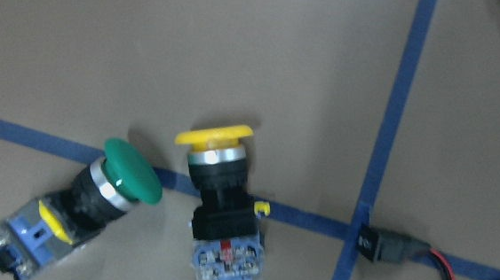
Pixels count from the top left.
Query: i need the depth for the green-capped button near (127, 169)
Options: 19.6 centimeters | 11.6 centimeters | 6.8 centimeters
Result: 19.6 centimeters
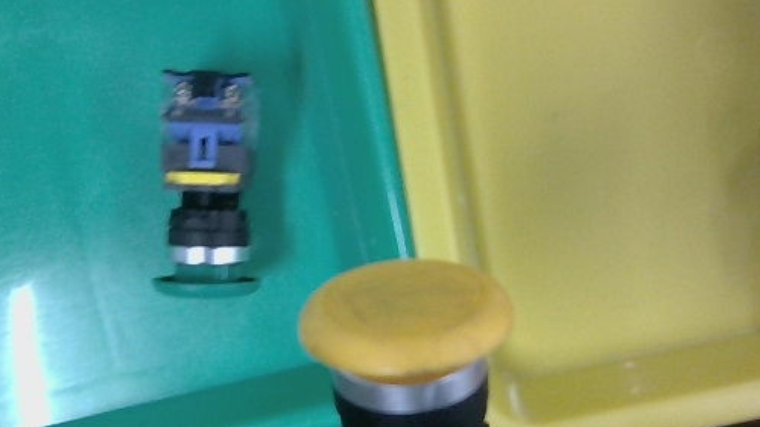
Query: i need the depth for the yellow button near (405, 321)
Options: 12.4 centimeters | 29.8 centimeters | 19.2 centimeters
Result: 12.4 centimeters
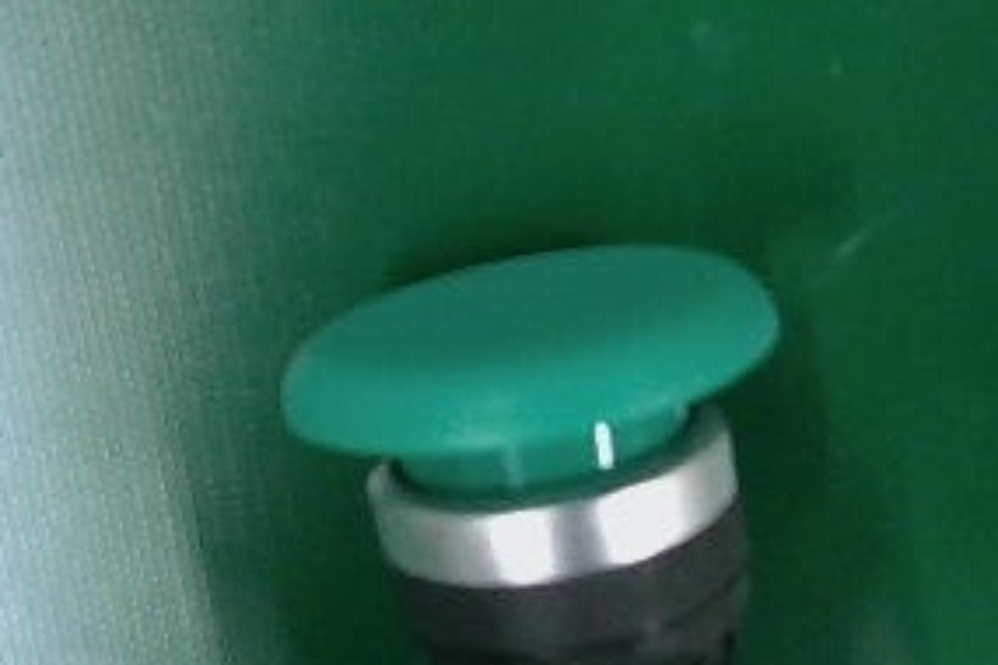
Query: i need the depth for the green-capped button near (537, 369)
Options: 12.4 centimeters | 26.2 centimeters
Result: 12.4 centimeters
